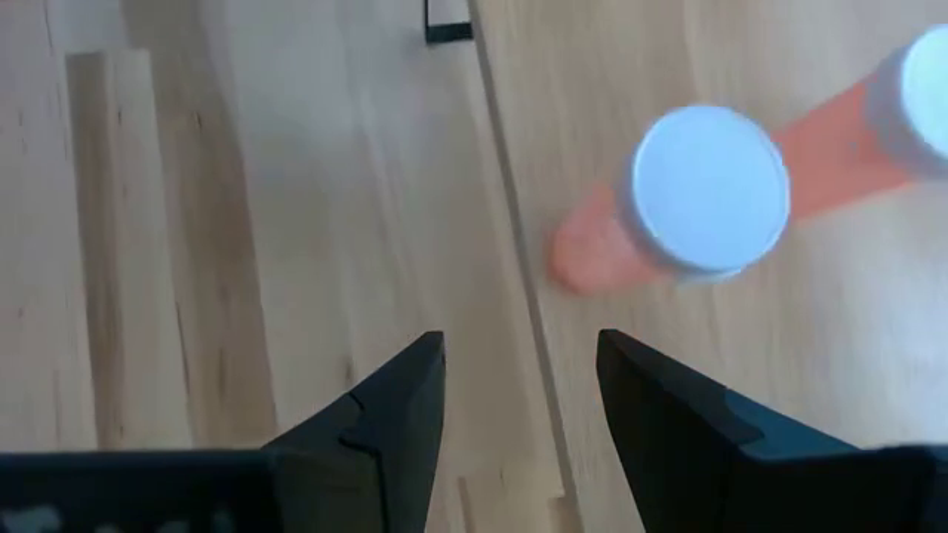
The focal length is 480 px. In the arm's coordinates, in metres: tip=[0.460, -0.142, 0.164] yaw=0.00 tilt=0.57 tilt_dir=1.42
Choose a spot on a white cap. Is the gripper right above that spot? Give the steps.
White cap: at (705, 191)
Spot straight below the gripper: (473, 358)
Offset right in the image ~ 0.018 m
Offset up in the image ~ 0.022 m
Image right, in the arm's axes = (cos(yaw), sin(yaw)) = (cos(0.00), sin(0.00)) = (1.000, 0.000)
Image up, in the arm's axes = (-sin(yaw), cos(yaw)) = (0.000, 1.000)
Move = offset right * image right + offset up * image up = 0.018 * (1.000, 0.000) + 0.022 * (0.000, 1.000) = (0.018, 0.022) m
Target = tip + move = (0.460, -0.142) + (0.018, 0.022) = (0.478, -0.120) m
Length of the move = sqrt(0.018**2 + 0.022**2) = 0.028 m
Lined up (within 0.02 m)? 0.028 >= 0.02, so no
